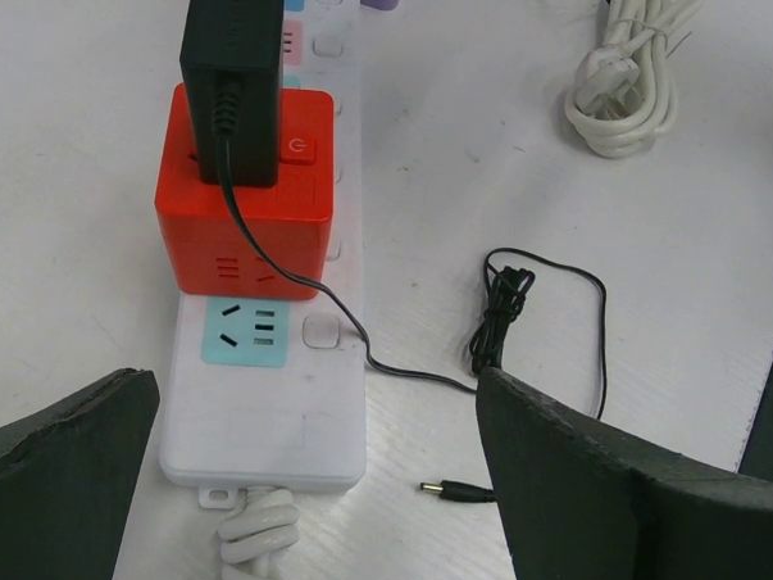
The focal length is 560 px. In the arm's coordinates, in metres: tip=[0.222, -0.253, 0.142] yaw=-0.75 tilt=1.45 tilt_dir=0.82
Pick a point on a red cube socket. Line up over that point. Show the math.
Red cube socket: at (251, 216)
Where the gripper would land: (307, 470)
Offset right in the image ≈ -0.022 m
Offset up in the image ≈ 0.062 m
Image right, in the arm's axes = (cos(yaw), sin(yaw)) = (cos(-0.75), sin(-0.75)) = (0.732, -0.682)
Image up, in the arm's axes = (-sin(yaw), cos(yaw)) = (0.682, 0.732)
Move = offset right × image right + offset up × image up = -0.022 × (0.732, -0.682) + 0.062 × (0.682, 0.732) = (0.026, 0.060) m
Target = tip + move = (0.222, -0.253) + (0.026, 0.060) = (0.248, -0.193) m
Distance to move = √(0.026² + 0.060²) = 0.065 m
Already lined up (within 0.02 m)? 0.065 ≥ 0.02, so no
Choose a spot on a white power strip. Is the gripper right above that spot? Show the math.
White power strip: at (267, 425)
Where the gripper would land: (307, 470)
Offset right in the image ≈ -0.017 m
Offset up in the image ≈ 0.017 m
Image right, in the arm's axes = (cos(yaw), sin(yaw)) = (cos(-0.75), sin(-0.75)) = (0.732, -0.682)
Image up, in the arm's axes = (-sin(yaw), cos(yaw)) = (0.682, 0.732)
Move = offset right × image right + offset up × image up = -0.017 × (0.732, -0.682) + 0.017 × (0.682, 0.732) = (-0.001, 0.024) m
Target = tip + move = (0.222, -0.253) + (-0.001, 0.024) = (0.221, -0.229) m
Distance to move = √((-0.001)² + 0.024²) = 0.024 m
Lined up (within 0.02 m)? 0.024 ≥ 0.02, so no
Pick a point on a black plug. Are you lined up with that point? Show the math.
Black plug: at (235, 84)
Where the gripper would land: (307, 470)
Offset right in the image ≈ -0.024 m
Offset up in the image ≈ 0.069 m
Image right, in the arm's axes = (cos(yaw), sin(yaw)) = (cos(-0.75), sin(-0.75)) = (0.732, -0.682)
Image up, in the arm's axes = (-sin(yaw), cos(yaw)) = (0.682, 0.732)
Move = offset right × image right + offset up × image up = -0.024 × (0.732, -0.682) + 0.069 × (0.682, 0.732) = (0.029, 0.067) m
Target = tip + move = (0.222, -0.253) + (0.029, 0.067) = (0.251, -0.186) m
Distance to move = √(0.029² + 0.067²) = 0.073 m
Lined up (within 0.02 m)? 0.073 ≥ 0.02, so no
